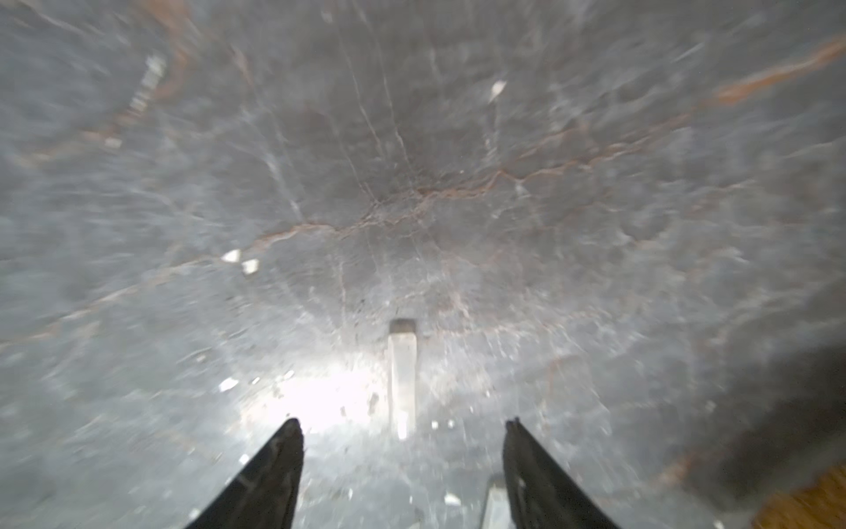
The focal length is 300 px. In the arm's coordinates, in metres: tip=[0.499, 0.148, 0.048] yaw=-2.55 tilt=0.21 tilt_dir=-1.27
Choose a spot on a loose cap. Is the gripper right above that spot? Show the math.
Loose cap: at (402, 375)
Going straight down, the gripper lands at: (404, 369)
Offset right in the image ≈ -0.001 m
Offset up in the image ≈ -0.003 m
Image right, in the arm's axes = (cos(yaw), sin(yaw)) = (cos(-2.55), sin(-2.55)) = (-0.830, -0.558)
Image up, in the arm's axes = (-sin(yaw), cos(yaw)) = (0.558, -0.830)
Move = offset right × image right + offset up × image up = -0.001 × (-0.830, -0.558) + (-0.003) × (0.558, -0.830) = (-0.001, 0.003) m
Goal = tip + move = (0.499, 0.148) + (-0.001, 0.003) = (0.498, 0.151) m
Length of the move = √((-0.001)² + 0.003²) = 0.003 m
Lined up (within 0.02 m)? 0.003 < 0.02, so yes
